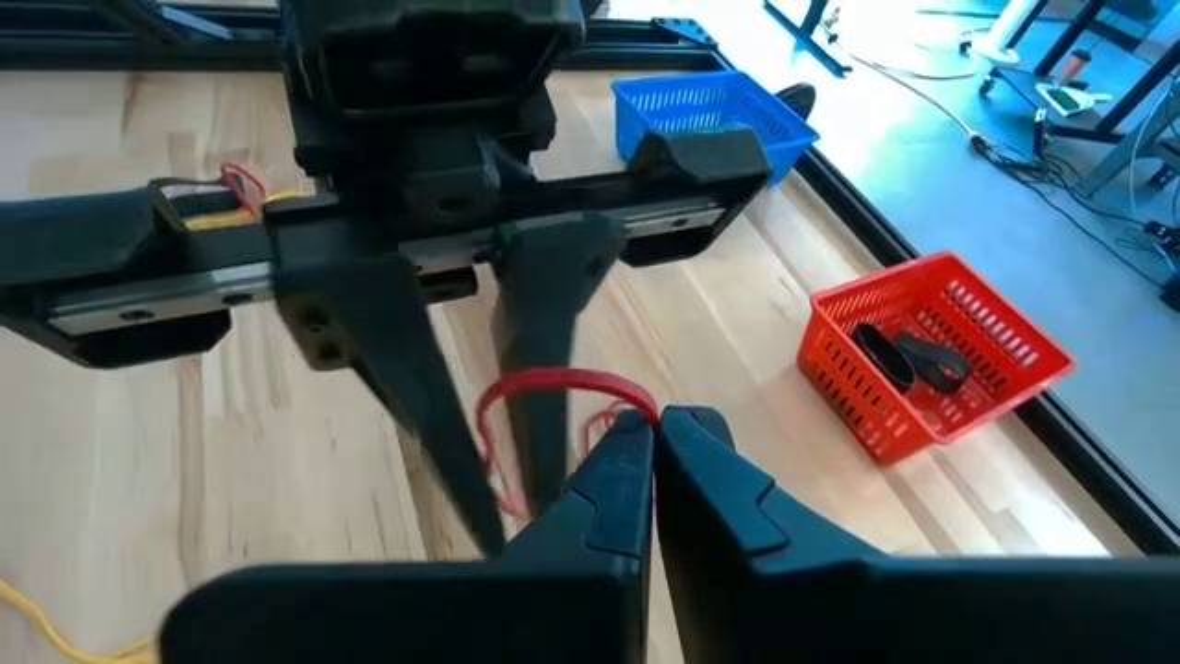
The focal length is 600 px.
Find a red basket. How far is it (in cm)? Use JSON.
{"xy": [928, 297], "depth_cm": 44.7}
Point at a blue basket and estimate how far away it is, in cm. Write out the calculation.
Location: (690, 102)
Edge pixels: (617, 104), (815, 139)
Size in pixels = √((815 − 617)² + (139 − 104)²) = 201 px
True size ≈ 17.1 cm
Depth = focal length × true size / size in pixels = 600 × 17.1 / 201 = 51.0 cm
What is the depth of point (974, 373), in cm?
42.9
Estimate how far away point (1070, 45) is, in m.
3.01
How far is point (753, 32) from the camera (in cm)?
300.7
